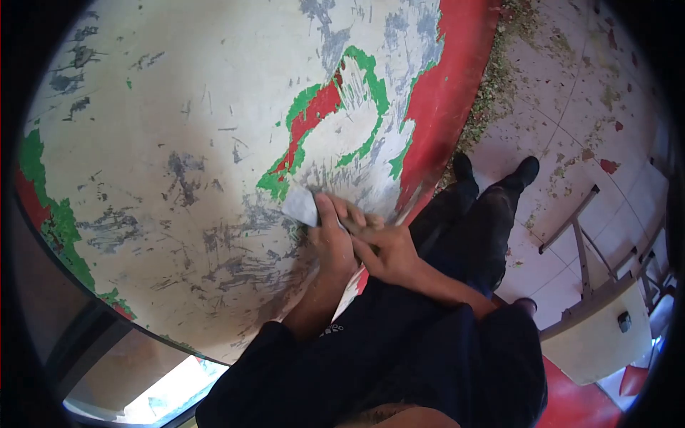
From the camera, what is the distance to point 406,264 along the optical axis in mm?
290

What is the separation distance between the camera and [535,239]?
0.977 meters

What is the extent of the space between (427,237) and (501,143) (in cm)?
88.9

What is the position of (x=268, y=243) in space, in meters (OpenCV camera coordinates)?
(-0.108, 0.028, 0.283)

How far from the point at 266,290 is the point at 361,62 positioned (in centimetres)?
37.4

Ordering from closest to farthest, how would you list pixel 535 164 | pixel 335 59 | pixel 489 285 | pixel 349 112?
pixel 335 59 < pixel 349 112 < pixel 489 285 < pixel 535 164

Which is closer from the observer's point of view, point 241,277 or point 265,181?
point 265,181

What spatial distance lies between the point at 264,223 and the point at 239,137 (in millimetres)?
118

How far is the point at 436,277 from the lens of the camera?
30.0cm

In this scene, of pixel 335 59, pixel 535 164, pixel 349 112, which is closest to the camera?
pixel 335 59

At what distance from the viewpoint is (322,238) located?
276mm

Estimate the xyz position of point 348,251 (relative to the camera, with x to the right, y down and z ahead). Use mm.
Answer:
(-1, 36, 280)

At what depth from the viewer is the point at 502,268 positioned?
47.5cm

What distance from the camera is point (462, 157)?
1.116 metres

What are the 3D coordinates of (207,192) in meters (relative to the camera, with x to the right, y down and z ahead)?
(-0.124, -0.027, 0.162)

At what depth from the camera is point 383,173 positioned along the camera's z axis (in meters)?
0.468

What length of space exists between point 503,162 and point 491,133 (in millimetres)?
170

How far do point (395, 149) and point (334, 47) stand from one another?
0.295m

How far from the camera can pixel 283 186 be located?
0.244 m

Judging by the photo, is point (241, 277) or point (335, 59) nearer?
point (335, 59)

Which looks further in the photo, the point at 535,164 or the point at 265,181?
the point at 535,164

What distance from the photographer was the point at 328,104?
0.218 metres

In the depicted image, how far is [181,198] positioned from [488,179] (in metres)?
1.334
